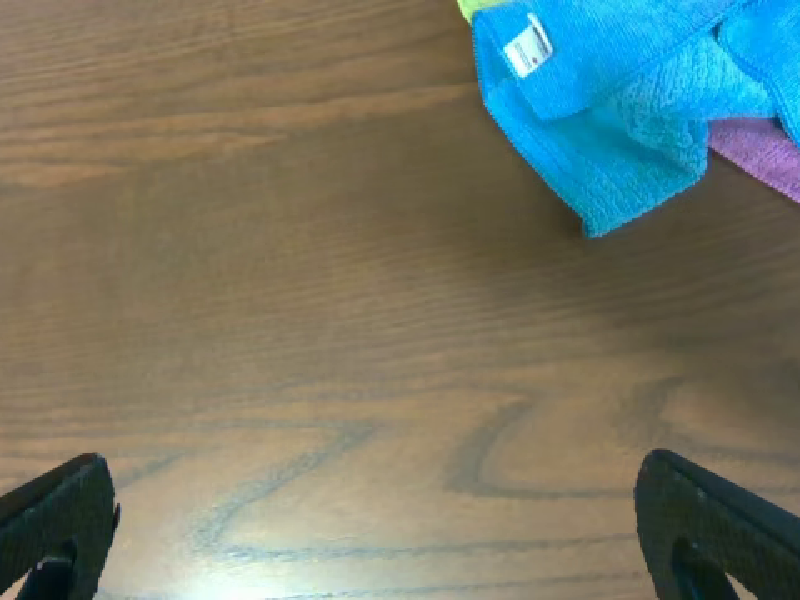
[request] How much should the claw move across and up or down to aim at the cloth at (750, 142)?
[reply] Right by 21.0 centimeters, up by 2.7 centimeters.
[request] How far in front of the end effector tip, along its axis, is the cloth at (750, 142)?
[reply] 23.3 centimeters.
